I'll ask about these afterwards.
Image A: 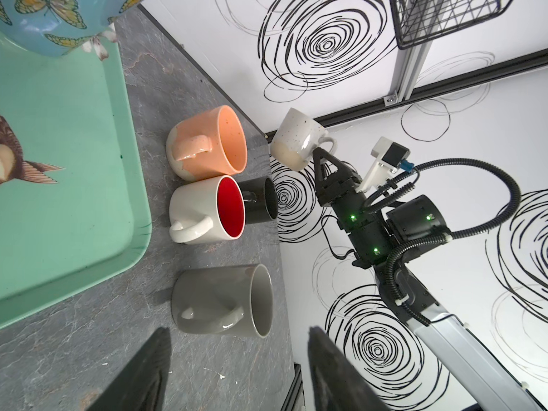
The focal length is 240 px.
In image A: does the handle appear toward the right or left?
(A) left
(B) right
(A)
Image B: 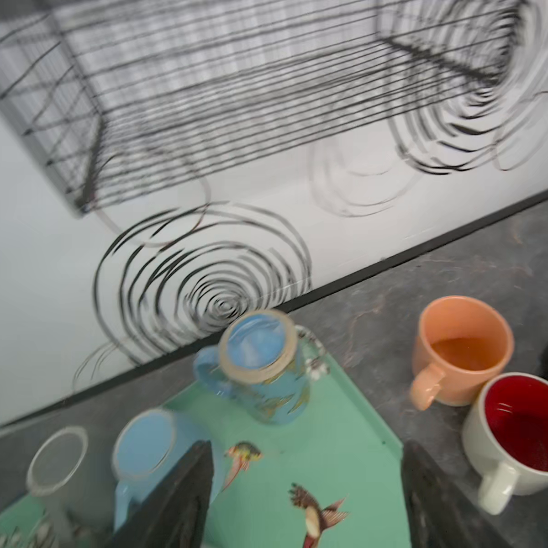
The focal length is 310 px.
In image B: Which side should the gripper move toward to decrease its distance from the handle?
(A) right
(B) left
(A)
